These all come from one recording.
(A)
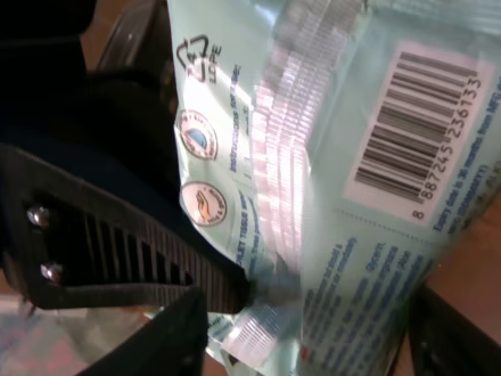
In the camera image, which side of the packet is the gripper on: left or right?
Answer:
left
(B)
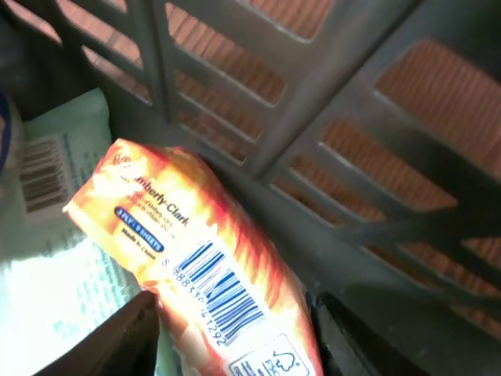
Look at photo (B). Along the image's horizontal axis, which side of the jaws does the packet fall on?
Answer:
left
